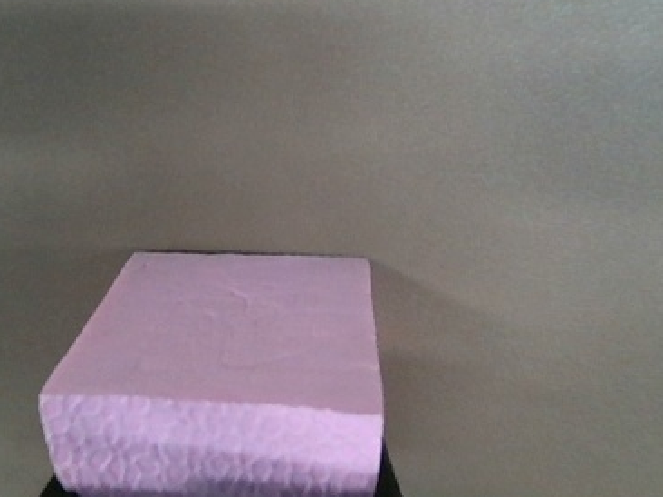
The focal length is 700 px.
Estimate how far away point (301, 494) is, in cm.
11.9
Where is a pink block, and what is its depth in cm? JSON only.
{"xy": [212, 405], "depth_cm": 11.5}
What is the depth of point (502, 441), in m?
0.184
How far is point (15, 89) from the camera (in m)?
0.174
